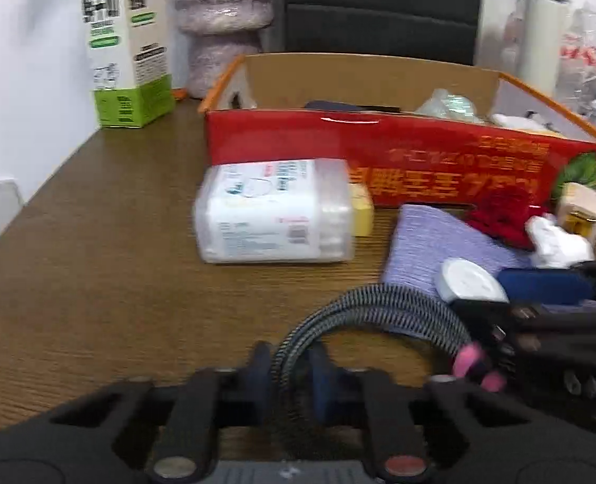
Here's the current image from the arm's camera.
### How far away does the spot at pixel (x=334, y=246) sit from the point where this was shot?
0.21 m

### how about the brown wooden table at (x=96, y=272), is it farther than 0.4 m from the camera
No

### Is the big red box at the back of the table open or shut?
The big red box is open at the top.

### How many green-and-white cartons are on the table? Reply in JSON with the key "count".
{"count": 1}

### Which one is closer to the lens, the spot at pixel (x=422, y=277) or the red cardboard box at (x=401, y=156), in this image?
The spot at pixel (x=422, y=277)

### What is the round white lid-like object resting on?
It is resting on the purple-grey cloth.

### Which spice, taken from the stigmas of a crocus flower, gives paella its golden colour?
Saffron

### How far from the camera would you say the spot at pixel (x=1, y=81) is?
0.54 m

